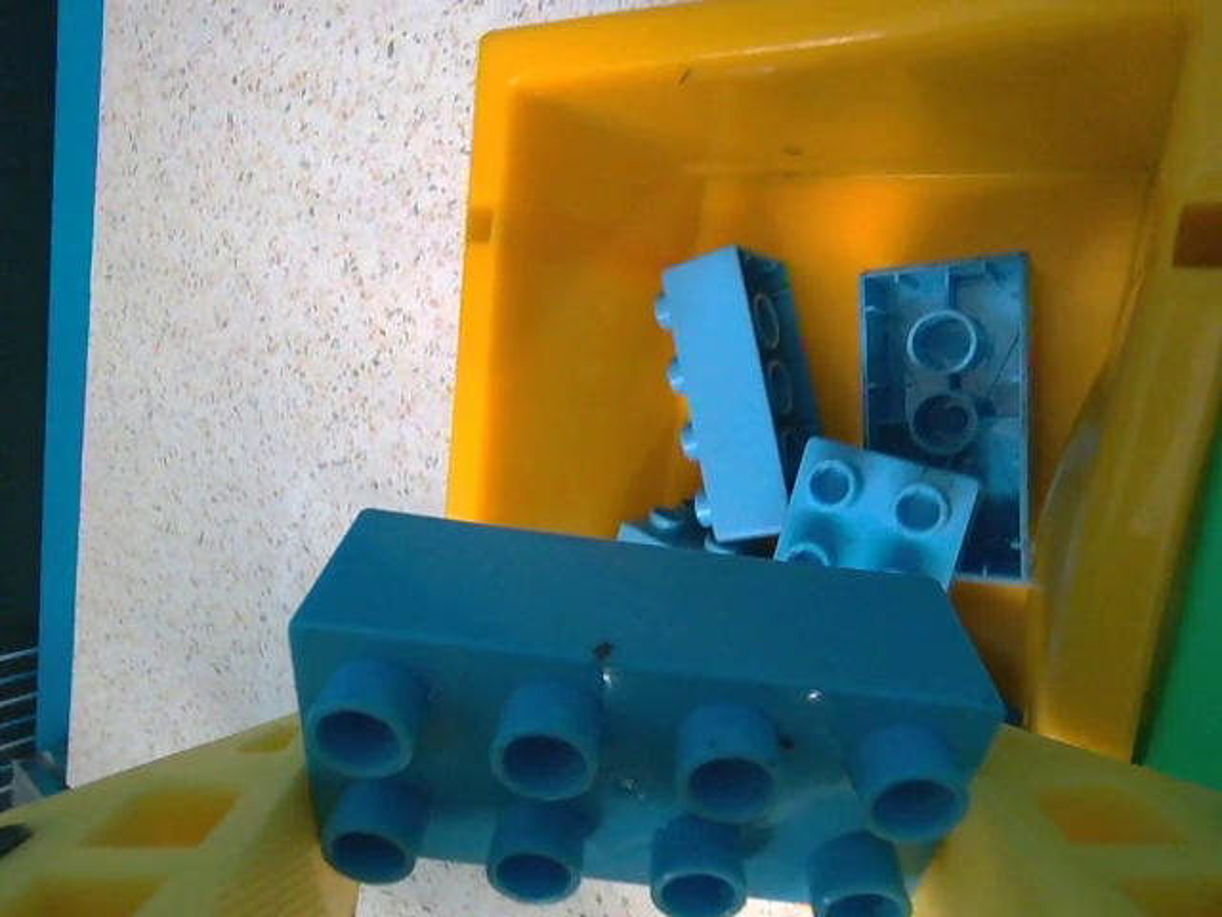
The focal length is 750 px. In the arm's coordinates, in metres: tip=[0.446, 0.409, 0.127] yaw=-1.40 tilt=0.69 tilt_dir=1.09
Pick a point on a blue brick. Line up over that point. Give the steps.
Blue brick: pixel (545, 707)
Where the gripper would land: (624, 743)
Error right in the picture ≈ 0.008 m (measured in the arm's xy plane; from this camera angle, the point appears left of the landing spot)
Error up in the picture ≈ 0.015 m
Picture right, in the arm's axes = (cos(yaw), sin(yaw)) = (cos(-1.40), sin(-1.40)) = (0.170, -0.985)
Picture up, in the arm's axes = (-sin(yaw), cos(yaw)) = (0.985, 0.170)
Move = error right × picture right + error up × picture up = 0.008 × (0.170, -0.985) + 0.015 × (0.985, 0.170) = (0.016, -0.005) m
New position = tip + move = (0.446, 0.409) + (0.016, -0.005) = (0.462, 0.404) m
Distance to move = √(0.016² + (-0.005)²) = 0.017 m
Lined up already (within 0.02 m)? 0.017 < 0.02, so yes
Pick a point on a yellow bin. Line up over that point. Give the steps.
Yellow bin: pixel (837, 138)
Where the gripper would land: (624, 743)
Error right in the picture ≈ 0.002 m
Error up in the picture ≈ 0.095 m
Picture right, in the arm's axes = (cos(yaw), sin(yaw)) = (cos(-1.40), sin(-1.40)) = (0.170, -0.985)
Picture up, in the arm's axes = (-sin(yaw), cos(yaw)) = (0.985, 0.170)
Move = error right × picture right + error up × picture up = 0.002 × (0.170, -0.985) + 0.095 × (0.985, 0.170) = (0.094, 0.014) m
New position = tip + move = (0.446, 0.409) + (0.094, 0.014) = (0.540, 0.423) m
Distance to move = √(0.094² + 0.014²) = 0.095 m
Lined up already (within 0.02 m)? 0.095 ≥ 0.02, so no
